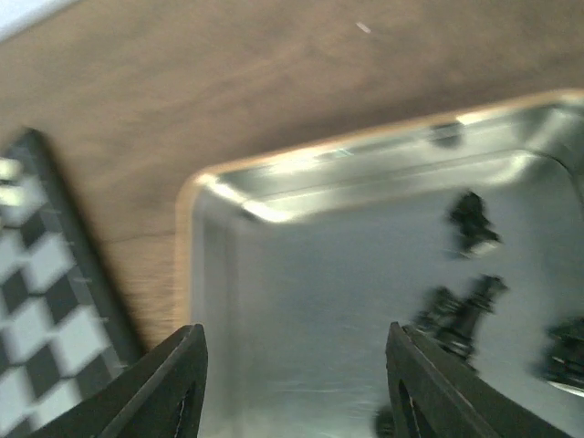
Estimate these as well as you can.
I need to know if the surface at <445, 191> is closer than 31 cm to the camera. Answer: yes
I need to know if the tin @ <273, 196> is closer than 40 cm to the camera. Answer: yes
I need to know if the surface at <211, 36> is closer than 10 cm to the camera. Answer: no
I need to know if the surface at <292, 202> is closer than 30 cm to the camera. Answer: yes
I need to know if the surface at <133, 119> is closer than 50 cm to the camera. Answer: yes
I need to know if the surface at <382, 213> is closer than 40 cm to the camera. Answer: yes
